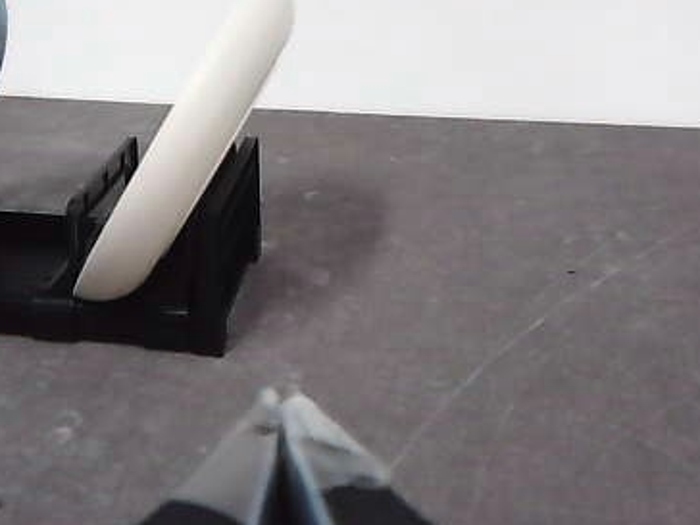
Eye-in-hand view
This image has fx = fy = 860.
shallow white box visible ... no
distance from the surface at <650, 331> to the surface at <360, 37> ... 406 mm
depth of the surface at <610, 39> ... 754 mm
